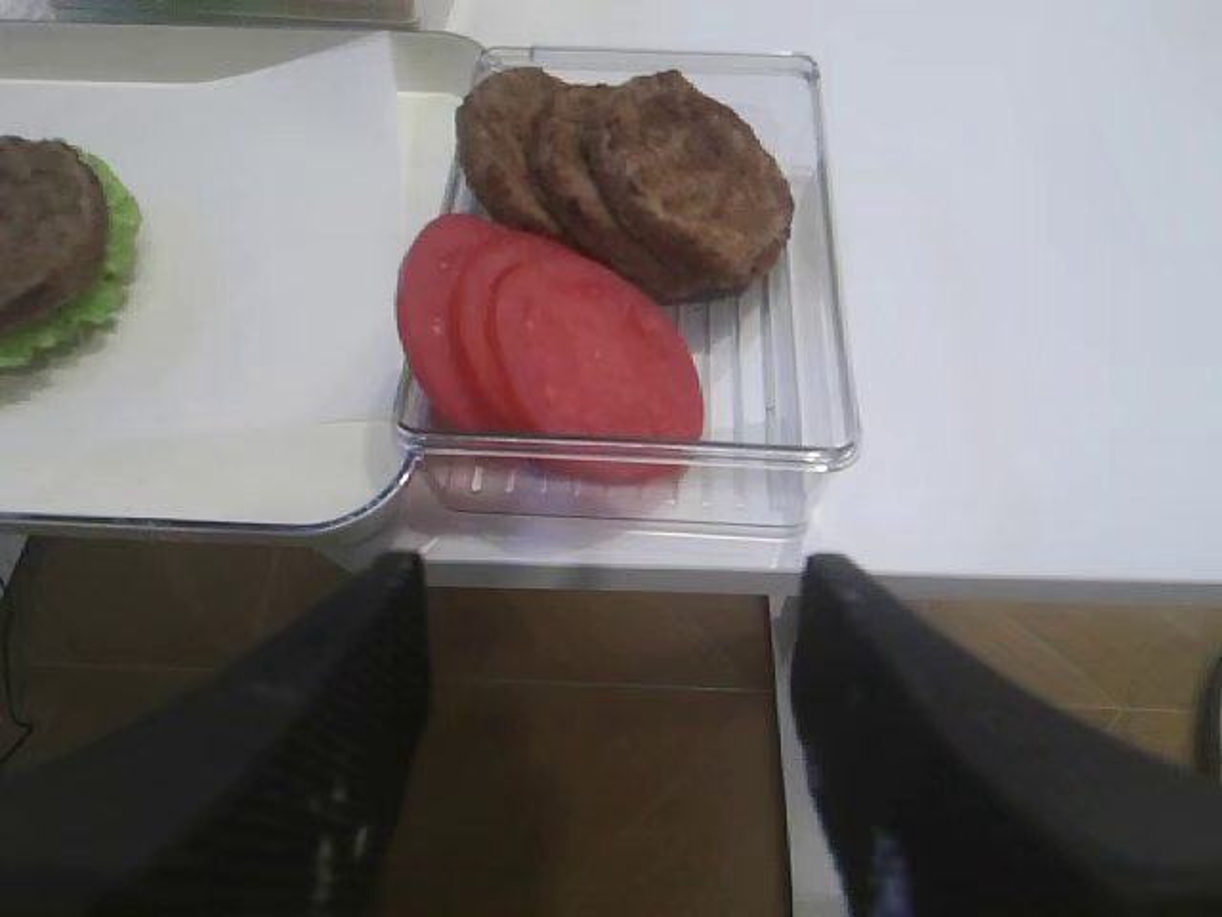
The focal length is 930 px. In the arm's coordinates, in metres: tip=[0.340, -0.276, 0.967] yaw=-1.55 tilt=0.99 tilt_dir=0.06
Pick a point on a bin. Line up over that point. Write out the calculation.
Bin: pixel (812, 287)
Going straight down, the gripper lands at: (649, 854)
Gap right in the picture ~ 0.067 m
Gap up in the picture ~ 0.200 m
Picture right, in the arm's axes = (cos(yaw), sin(yaw)) = (cos(-1.55), sin(-1.55)) = (0.021, -1.000)
Picture up, in the arm's axes = (-sin(yaw), cos(yaw)) = (1.000, 0.021)
Move = gap right * picture right + gap up * picture up = 0.067 * (0.021, -1.000) + 0.200 * (1.000, 0.021) = (0.201, -0.063) m
New position = tip + move = (0.340, -0.276) + (0.201, -0.063) = (0.541, -0.339) m
Length of the move = sqrt(0.201**2 + (-0.063)**2) = 0.211 m
Lined up before moving (within 0.02 m)? 0.211 >= 0.02, so no
